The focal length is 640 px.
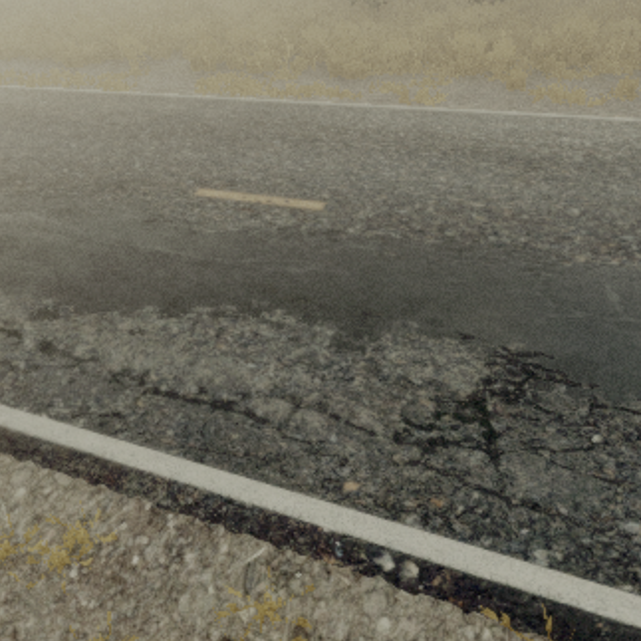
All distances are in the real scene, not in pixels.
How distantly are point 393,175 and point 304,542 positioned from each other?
4.83 metres

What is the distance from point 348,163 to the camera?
25.5 feet

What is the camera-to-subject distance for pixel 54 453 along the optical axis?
4198 millimetres

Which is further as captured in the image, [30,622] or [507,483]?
[507,483]

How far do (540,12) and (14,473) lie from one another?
14.0m

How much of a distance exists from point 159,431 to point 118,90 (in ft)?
28.8

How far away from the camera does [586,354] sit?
194 inches

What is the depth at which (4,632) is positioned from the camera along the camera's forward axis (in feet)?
10.8

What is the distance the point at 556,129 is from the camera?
8.64 m

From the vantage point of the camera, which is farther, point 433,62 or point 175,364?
point 433,62

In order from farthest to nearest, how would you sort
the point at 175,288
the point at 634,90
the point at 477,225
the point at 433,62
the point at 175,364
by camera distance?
the point at 433,62 → the point at 634,90 → the point at 477,225 → the point at 175,288 → the point at 175,364

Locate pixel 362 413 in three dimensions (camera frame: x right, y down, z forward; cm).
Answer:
(26, 65, 444)

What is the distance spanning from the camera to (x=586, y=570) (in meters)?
3.59

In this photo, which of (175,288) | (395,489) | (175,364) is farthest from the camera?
(175,288)

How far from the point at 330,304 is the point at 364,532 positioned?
7.14ft

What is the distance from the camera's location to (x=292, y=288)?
5607mm

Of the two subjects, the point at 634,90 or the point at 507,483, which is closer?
the point at 507,483

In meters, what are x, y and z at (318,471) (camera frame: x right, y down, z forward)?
(-0.03, 0.97, 4.06)

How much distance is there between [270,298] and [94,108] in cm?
645

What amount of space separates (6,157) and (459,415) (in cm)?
704

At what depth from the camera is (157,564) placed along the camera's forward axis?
3.64 metres

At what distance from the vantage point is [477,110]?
31.1 ft

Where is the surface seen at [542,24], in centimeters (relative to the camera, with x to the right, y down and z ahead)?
(426, -582, 1360)
